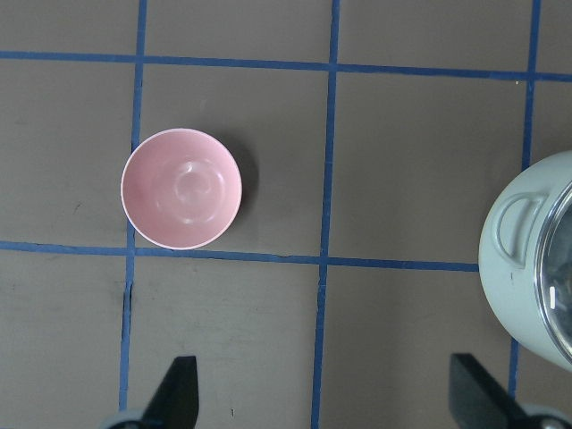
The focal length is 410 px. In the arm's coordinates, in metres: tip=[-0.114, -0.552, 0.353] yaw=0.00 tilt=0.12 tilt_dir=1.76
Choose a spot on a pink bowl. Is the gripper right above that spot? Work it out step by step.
Pink bowl: at (181, 185)
Where the gripper would land: (305, 264)
Offset right in the picture: about -0.150 m
Offset up in the picture: about 0.099 m
Picture right, in the arm's axes = (cos(yaw), sin(yaw)) = (cos(0.00), sin(0.00)) = (1.000, 0.000)
Picture up, in the arm's axes = (-sin(yaw), cos(yaw)) = (0.000, 1.000)
Move = offset right * picture right + offset up * picture up = -0.150 * (1.000, 0.000) + 0.099 * (0.000, 1.000) = (-0.150, 0.099) m
Target = tip + move = (-0.114, -0.552) + (-0.150, 0.099) = (-0.264, -0.453) m
Length of the move = sqrt((-0.150)^2 + 0.099^2) = 0.180 m
Lined up (within 0.02 m)? 0.180 >= 0.02, so no
